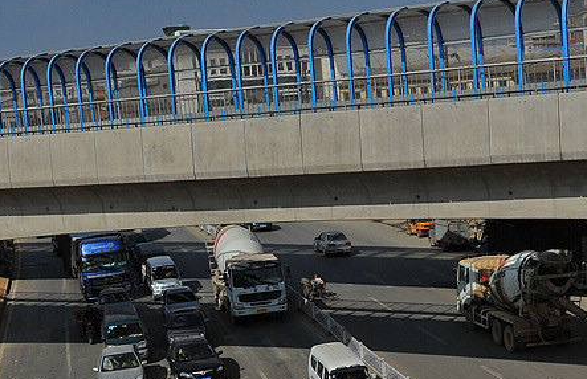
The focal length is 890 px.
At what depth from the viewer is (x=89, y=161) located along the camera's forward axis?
969 inches

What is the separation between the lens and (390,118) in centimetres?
2074

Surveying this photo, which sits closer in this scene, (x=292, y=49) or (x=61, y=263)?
(x=292, y=49)

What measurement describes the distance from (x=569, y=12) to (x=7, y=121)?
22764 millimetres

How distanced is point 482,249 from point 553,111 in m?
29.2

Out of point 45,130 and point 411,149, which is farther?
point 45,130

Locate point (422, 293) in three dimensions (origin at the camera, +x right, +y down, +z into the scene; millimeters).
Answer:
(5847, 4726, 40041)

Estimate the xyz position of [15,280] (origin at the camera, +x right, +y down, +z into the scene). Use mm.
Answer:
(-15894, 5299, 53319)

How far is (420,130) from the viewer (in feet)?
66.9

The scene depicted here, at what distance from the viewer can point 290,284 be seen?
40.9 metres

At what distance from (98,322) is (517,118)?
74.5 ft

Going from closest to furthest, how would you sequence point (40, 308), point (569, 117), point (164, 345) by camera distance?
point (569, 117), point (164, 345), point (40, 308)

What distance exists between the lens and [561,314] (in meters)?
27.1

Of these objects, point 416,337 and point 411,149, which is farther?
point 416,337

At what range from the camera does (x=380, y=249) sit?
178ft

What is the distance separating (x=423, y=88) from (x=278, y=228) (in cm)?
4321

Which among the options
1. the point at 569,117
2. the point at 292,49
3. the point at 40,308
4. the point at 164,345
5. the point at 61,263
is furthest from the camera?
the point at 61,263

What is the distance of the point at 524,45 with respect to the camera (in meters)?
23.4

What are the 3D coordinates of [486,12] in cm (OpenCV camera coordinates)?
(520, -475, 2385)

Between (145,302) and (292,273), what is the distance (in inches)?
321

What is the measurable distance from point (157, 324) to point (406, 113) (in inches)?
777

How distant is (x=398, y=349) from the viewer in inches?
1160

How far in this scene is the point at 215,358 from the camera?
27388mm
